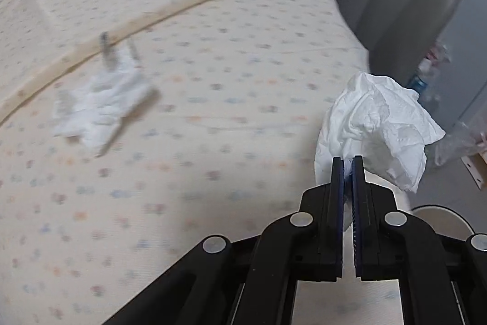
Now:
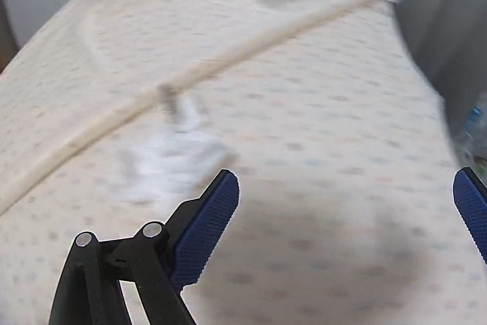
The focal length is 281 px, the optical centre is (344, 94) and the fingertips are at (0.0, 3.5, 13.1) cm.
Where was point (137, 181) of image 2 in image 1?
[70, 116]
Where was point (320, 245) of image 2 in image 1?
[232, 176]
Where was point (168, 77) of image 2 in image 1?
[109, 28]
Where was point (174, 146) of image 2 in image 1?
[105, 80]
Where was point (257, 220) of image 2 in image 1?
[173, 153]
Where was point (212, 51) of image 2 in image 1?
[151, 5]
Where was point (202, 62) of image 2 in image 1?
[141, 14]
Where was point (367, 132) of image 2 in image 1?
[289, 75]
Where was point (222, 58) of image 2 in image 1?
[159, 11]
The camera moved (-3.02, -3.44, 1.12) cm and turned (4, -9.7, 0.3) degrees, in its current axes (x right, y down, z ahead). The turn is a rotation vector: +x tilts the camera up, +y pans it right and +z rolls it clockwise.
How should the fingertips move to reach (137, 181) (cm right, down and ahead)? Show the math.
In image 1: (70, 116)
Lens distortion: too large to triangulate
Depth ≈ 17.3 cm
Right of the camera ≈ -16.8 cm
Down from the camera ≈ 7.0 cm
Offset = (right, down, depth) - fingertips = (-16.8, 7.0, 17.3) - (0.0, 3.5, 13.1) = (-16.8, 3.5, 4.2) cm
Between the fingers? no
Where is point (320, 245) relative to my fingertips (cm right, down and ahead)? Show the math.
In image 1: (232, 176)
Lens distortion: too large to triangulate
Depth ≈ 17.5 cm
Right of the camera ≈ -1.6 cm
Down from the camera ≈ 10.5 cm
Offset = (right, down, depth) - fingertips = (-1.6, 10.5, 17.5) - (0.0, 3.5, 13.1) = (-1.6, 7.0, 4.4) cm
Between the fingers? no
